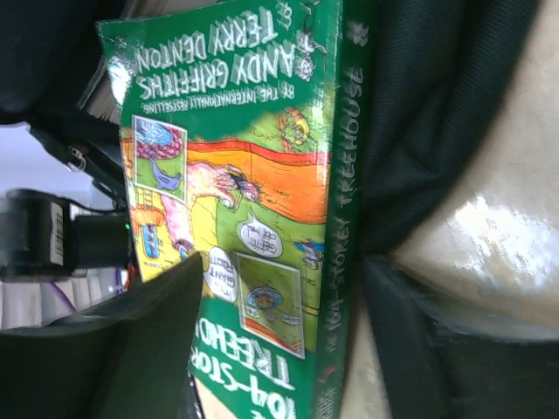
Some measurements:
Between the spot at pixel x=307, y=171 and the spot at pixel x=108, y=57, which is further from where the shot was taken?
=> spot at pixel x=108, y=57
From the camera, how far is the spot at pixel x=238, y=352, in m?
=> 0.168
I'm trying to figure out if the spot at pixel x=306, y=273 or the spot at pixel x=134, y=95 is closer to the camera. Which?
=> spot at pixel x=306, y=273
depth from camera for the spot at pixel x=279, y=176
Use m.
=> 0.126
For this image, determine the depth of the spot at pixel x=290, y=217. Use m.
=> 0.127
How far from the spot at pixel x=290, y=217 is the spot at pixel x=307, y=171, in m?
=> 0.020
